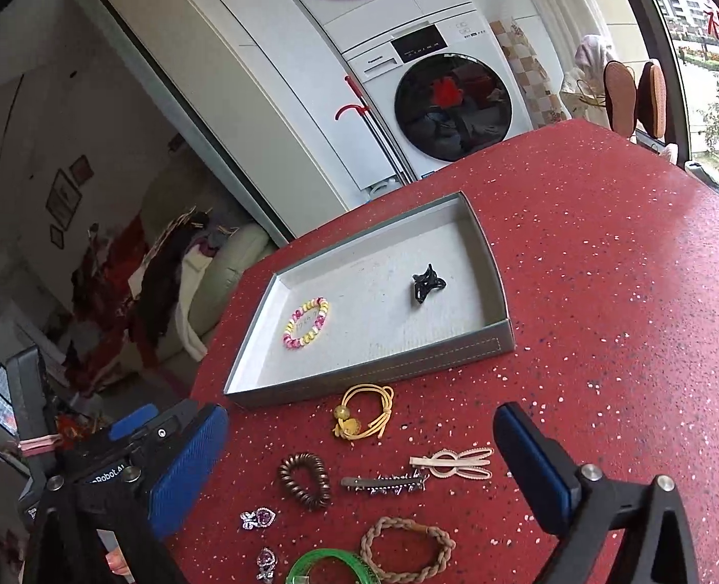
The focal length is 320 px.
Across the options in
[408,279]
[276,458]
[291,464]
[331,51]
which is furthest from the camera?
[331,51]

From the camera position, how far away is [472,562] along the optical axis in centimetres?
12.0

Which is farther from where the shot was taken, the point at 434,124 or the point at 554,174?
the point at 434,124

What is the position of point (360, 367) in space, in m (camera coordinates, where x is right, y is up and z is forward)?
(0.001, -0.057, 0.235)

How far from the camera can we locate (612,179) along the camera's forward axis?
0.27m

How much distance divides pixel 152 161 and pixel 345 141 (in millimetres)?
1613

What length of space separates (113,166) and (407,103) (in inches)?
91.55

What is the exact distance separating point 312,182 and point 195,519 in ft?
3.56

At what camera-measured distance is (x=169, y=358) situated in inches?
47.15

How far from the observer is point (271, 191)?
1147 millimetres

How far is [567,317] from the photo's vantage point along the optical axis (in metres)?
0.20

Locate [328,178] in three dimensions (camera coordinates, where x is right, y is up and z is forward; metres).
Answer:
(-0.116, 0.423, 1.112)

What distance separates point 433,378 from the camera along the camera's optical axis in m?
0.23

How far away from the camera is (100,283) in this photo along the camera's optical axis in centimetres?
238.3

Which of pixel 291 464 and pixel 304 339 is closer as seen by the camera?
pixel 291 464

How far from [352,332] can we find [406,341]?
0.223ft

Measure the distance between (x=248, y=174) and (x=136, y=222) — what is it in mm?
1790

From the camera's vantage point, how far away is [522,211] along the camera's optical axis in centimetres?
31.8

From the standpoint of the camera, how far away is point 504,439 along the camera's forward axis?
3.55 inches

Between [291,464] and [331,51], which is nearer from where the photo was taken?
[291,464]

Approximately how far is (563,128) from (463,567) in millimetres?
598

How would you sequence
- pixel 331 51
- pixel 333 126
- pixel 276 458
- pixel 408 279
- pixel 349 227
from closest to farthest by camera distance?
pixel 276 458 < pixel 408 279 < pixel 349 227 < pixel 331 51 < pixel 333 126

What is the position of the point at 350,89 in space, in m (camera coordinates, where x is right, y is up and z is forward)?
(-0.039, 0.844, 1.118)
